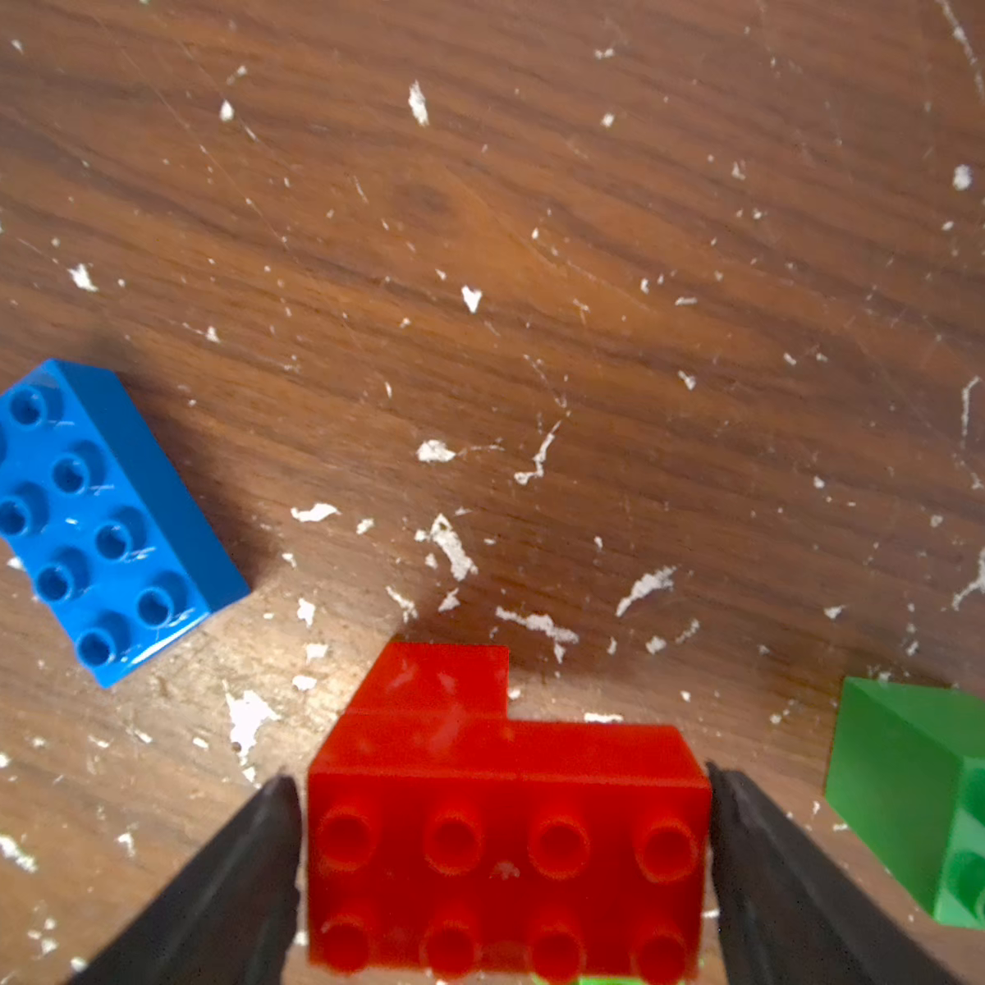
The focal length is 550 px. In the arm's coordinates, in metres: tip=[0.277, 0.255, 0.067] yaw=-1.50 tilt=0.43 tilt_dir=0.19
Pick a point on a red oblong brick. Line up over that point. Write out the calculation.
Red oblong brick: at (510, 853)
Where the gripper would land: (489, 811)
Offset right in the image ~ 0.004 m
Offset up in the image ~ 0.000 m
Image right, in the arm's axes = (cos(yaw), sin(yaw)) = (cos(-1.50), sin(-1.50)) = (0.071, -0.997)
Image up, in the arm's axes = (-sin(yaw), cos(yaw)) = (0.997, 0.071)
Move = offset right * image right + offset up * image up = 0.004 * (0.071, -0.997) + 0.000 * (0.997, 0.071) = (0.000, -0.004) m
Goal = tip + move = (0.277, 0.255) + (0.000, -0.004) = (0.277, 0.251) m
Distance to move = sqrt(0.000**2 + (-0.004)**2) = 0.004 m
Already lined up (within 0.02 m)? 0.004 < 0.02, so yes
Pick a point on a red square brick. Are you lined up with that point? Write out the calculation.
Red square brick: at (428, 681)
Where the gripper would land: (489, 811)
Offset right in the image ~ -0.014 m
Offset up in the image ~ 0.012 m
Image right, in the arm's axes = (cos(yaw), sin(yaw)) = (cos(-1.50), sin(-1.50)) = (0.071, -0.997)
Image up, in the arm's axes = (-sin(yaw), cos(yaw)) = (0.997, 0.071)
Move = offset right * image right + offset up * image up = -0.014 * (0.071, -0.997) + 0.012 * (0.997, 0.071) = (0.011, 0.015) m
Goal = tip + move = (0.277, 0.255) + (0.011, 0.015) = (0.288, 0.270) m
Distance to move = sqrt(0.011**2 + 0.015**2) = 0.019 m
Lined up (within 0.02 m)? 0.019 < 0.02, so yes
